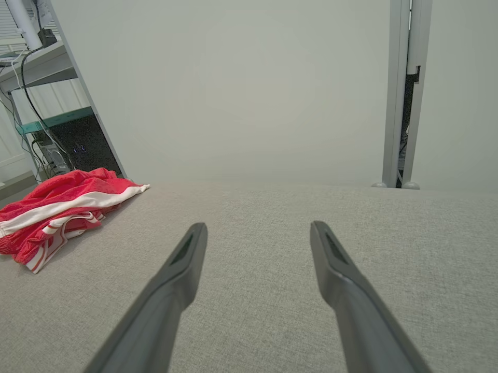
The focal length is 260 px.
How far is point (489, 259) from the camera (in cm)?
22.1
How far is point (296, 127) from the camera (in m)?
0.653
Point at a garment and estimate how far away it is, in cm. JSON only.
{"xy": [55, 210], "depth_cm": 36.1}
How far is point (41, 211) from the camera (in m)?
0.349
